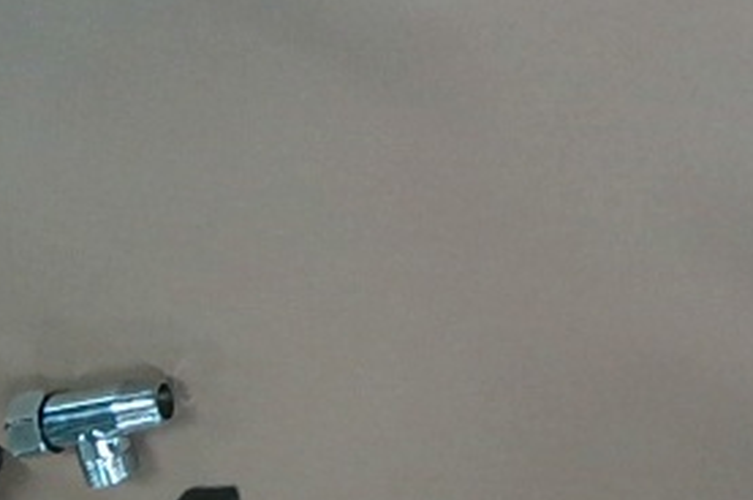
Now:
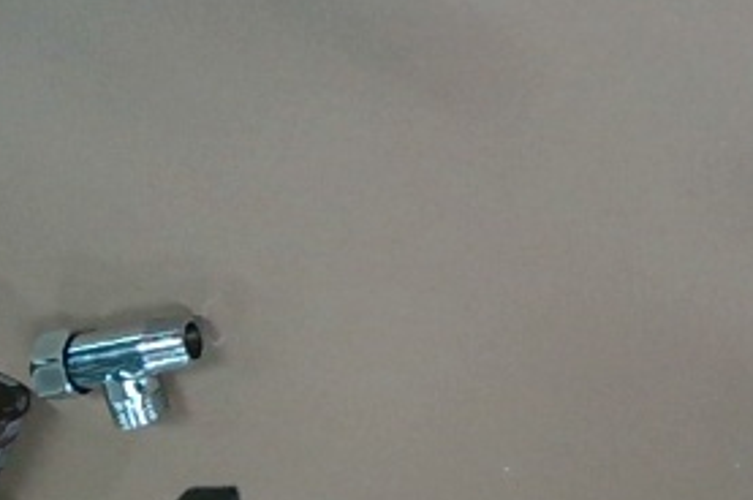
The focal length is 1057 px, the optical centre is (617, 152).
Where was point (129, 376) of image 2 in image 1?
[101, 435]
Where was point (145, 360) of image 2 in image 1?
[118, 419]
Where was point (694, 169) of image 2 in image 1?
[646, 241]
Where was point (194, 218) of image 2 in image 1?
[170, 283]
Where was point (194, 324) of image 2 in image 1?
[166, 385]
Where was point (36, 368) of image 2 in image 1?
[10, 427]
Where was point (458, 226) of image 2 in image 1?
[423, 293]
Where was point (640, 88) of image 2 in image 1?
[596, 164]
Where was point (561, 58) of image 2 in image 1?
[522, 136]
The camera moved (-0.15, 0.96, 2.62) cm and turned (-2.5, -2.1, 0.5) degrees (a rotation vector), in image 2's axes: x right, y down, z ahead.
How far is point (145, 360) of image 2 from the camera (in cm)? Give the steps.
Match in image 1: (118, 419)
Lens distortion: small
Corrected for the turn = (118, 419) rotated by (2.5, 2.1, -0.5) degrees = (171, 371)
Parallax in x = 171 − 145 = 26 px
Pixels from centre = 171 − 617 = -446 px
Depth = (focal length × move right − pixels from centre × move ahead) ÷ parallax = (1057 × (-0.15) − (-446) × 2.62) ÷ 26 = (-158.55 − (-1168.52)) ÷ 26 = 1009.97 ÷ 26 = 38.8 cm
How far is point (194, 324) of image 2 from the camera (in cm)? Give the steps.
Match in image 1: (166, 385)
Lens distortion: small
Corrected for the turn = (166, 385) rotated by (2.5, 2.1, -0.5) degrees = (217, 338)
Parallax in x = 217 − 194 = 23 px
Pixels from centre = 217 − 617 = -400 px
Depth = (focal length × move right − pixels from centre × move ahead) ÷ parallax = (1057 × (-0.15) − (-400) × 2.62) ÷ 23 = (-158.55 − (-1048)) ÷ 23 = 889.45 ÷ 23 = 38.7 cm
